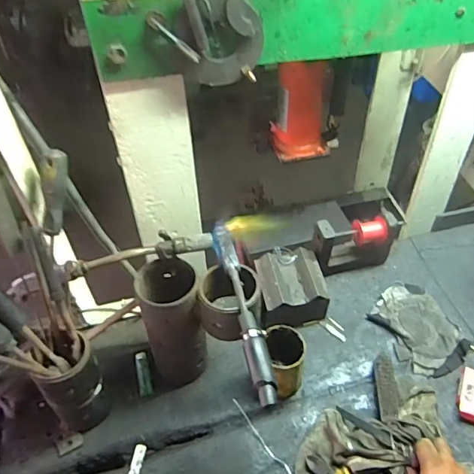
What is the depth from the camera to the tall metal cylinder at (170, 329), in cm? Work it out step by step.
Edges: (160, 258), (188, 384)
Actual span across the line of sight ≈ 20.4 cm
Span in pixels = √((188 − 160)² + (384 − 258)²) = 129 px
Focal length ≈ 460 px
Depth = focal length × actual span ÷ span in pixels = 460 × 20.4 ÷ 129 = 72.7 cm
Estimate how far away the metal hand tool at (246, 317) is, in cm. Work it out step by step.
Edges: (219, 221), (272, 406)
Actual span across the line of sight ≈ 26.4 cm
Span in pixels = √((272 − 219)² + (406 − 221)²) = 192 px
Depth = focal length × actual span ÷ span in pixels = 460 × 26.4 ÷ 192 = 63.2 cm
